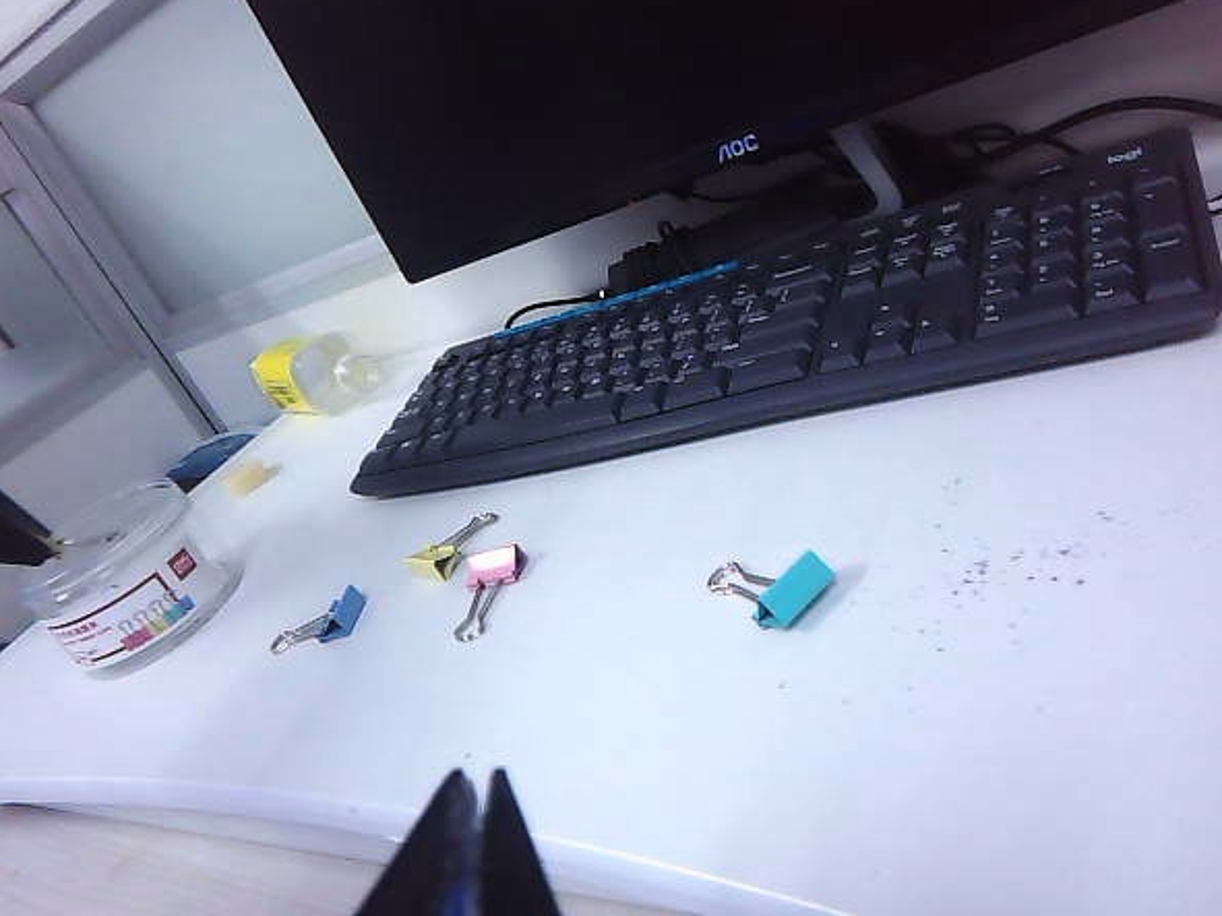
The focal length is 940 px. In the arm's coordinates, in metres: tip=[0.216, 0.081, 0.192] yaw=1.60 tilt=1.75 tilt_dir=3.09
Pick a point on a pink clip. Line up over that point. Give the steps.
Pink clip: at (499, 565)
Spot straight below the gripper: below the picture
Gap right in the picture ≈ -0.081 m
Gap up in the picture ≈ 0.283 m
Picture right, in the arm's axes = (cos(yaw), sin(yaw)) = (cos(1.60), sin(1.60)) = (-0.029, 1.000)
Picture up, in the arm's axes = (-sin(yaw), cos(yaw)) = (-1.000, -0.029)
Move = gap right × picture right + gap up × picture up = -0.081 × (-0.029, 1.000) + 0.283 × (-1.000, -0.029) = (-0.281, -0.089) m
Target = tip + move = (0.216, 0.081) + (-0.281, -0.089) = (-0.065, -0.008) m
Length of the move = √((-0.281)² + (-0.089)²) = 0.295 m
Lined up before the move (within 0.02 m)? 0.295 ≥ 0.02, so no
